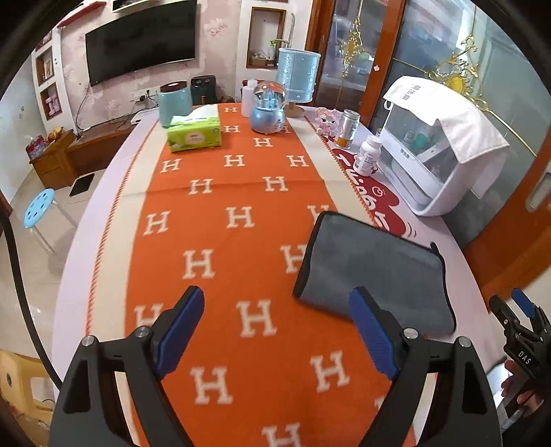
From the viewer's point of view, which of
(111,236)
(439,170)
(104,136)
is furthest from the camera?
(104,136)

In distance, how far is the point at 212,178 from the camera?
1.361ft

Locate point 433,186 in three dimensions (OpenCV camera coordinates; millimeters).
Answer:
(337, -98, 349)

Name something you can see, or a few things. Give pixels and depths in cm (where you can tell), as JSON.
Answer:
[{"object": "orange H-patterned runner", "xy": [237, 247], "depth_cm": 32.3}, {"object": "pink flowered wall", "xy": [212, 30]}]

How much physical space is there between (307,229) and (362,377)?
9.91 inches

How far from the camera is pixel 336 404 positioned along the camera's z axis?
0.194 meters

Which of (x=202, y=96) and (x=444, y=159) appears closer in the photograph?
(x=444, y=159)

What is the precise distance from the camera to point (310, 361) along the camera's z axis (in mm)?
230

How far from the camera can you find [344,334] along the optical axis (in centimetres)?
25.5

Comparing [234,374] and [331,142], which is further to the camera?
[331,142]

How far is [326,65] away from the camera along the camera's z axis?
3.365 ft

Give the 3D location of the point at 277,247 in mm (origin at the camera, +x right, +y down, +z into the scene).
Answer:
(4, 23, 331)

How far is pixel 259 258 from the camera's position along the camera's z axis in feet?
1.037

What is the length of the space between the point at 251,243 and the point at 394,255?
253mm

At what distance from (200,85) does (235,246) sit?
66.54 inches

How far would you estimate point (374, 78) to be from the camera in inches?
23.44

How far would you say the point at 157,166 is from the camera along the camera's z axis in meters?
0.427

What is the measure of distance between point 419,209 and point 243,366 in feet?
1.553
